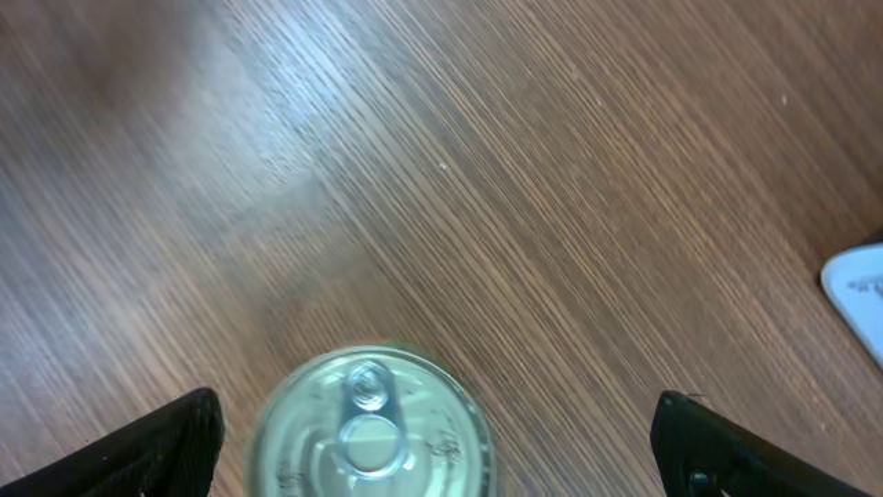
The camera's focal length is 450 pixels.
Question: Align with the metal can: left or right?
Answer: Left

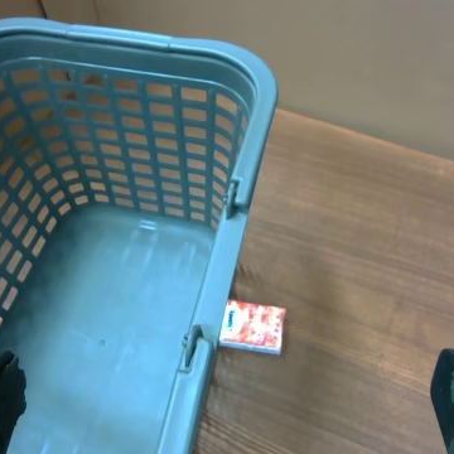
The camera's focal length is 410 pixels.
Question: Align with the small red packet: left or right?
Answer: Right

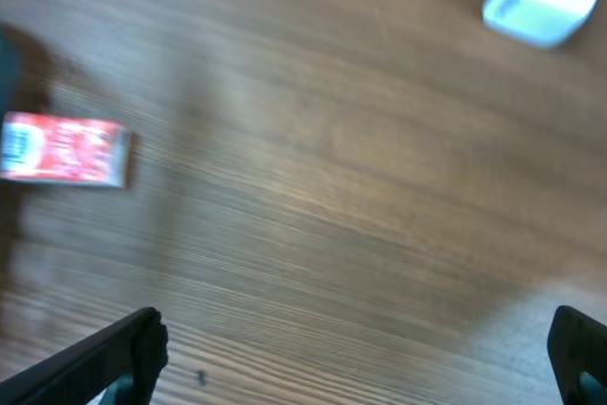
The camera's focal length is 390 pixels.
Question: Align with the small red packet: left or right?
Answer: Left

